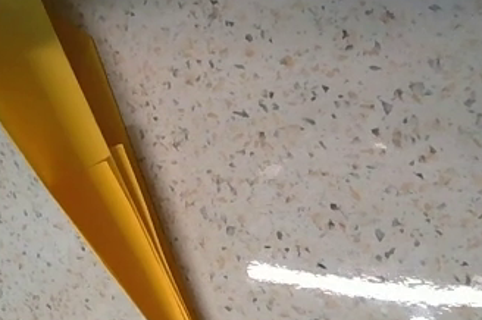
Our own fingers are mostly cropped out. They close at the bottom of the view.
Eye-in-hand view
Along the gripper's pointing direction, the plane located at (58, 169) lies ahead of the fingertips by 10.6 cm.
Horizontally, the plane located at (58, 169) is offset from the gripper to the left.
